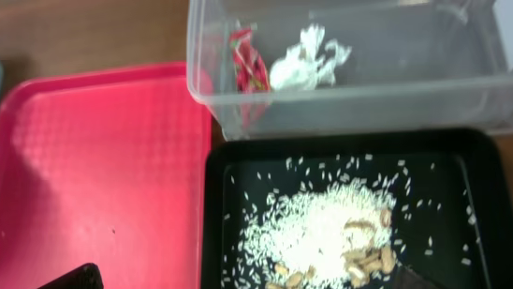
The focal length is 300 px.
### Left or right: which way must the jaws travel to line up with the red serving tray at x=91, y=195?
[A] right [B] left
[B] left

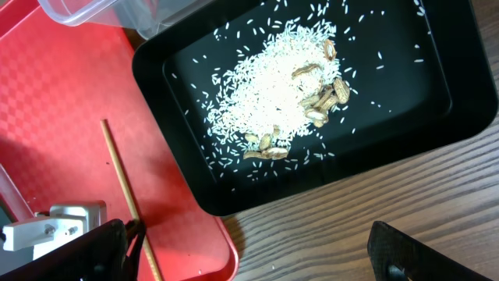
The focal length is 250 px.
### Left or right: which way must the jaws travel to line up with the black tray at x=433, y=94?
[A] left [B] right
[B] right

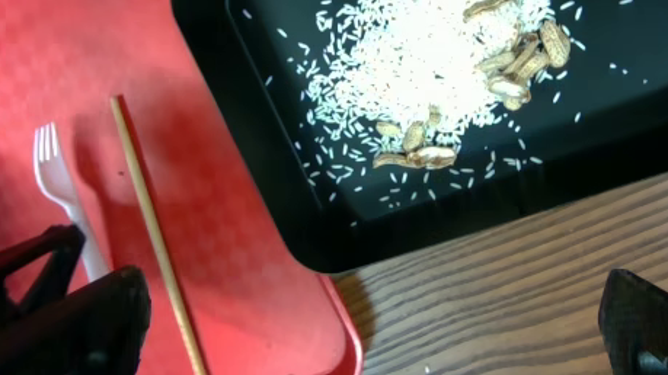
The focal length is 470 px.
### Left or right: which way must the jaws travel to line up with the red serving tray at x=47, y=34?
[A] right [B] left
[B] left

